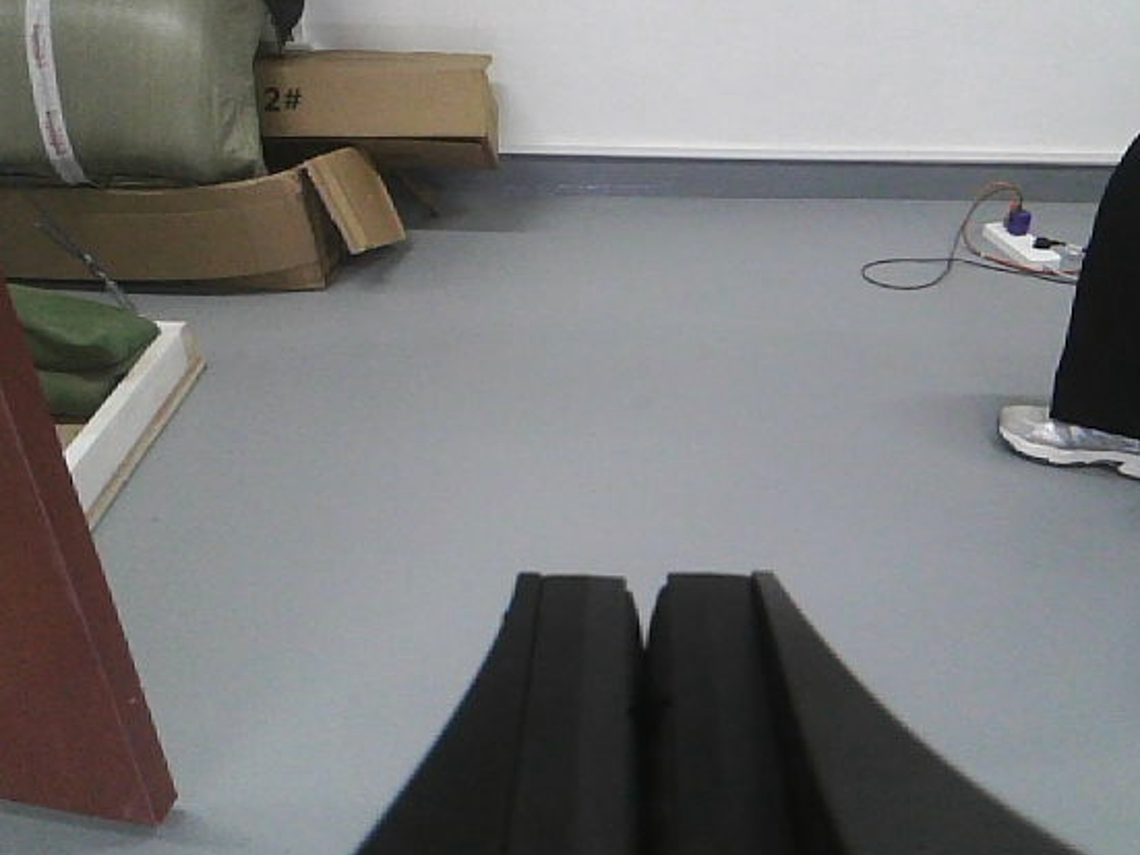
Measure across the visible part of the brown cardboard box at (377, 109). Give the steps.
True size ≈ 26.0 cm
Endpoints: (377, 52), (377, 162)
Size in the image = 162 - 52 = 110 px
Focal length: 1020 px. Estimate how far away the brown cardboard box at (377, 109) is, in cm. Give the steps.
Depth = focal length · true size / size in the image = 1020 · 26.0 / 110 = 241.1 cm
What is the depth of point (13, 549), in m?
0.876
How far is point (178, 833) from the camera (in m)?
1.092
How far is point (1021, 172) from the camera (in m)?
2.616
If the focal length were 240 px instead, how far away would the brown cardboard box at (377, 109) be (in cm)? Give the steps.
Depth = focal length · true size / size in the image = 240 · 26.0 / 110 = 56.7 cm
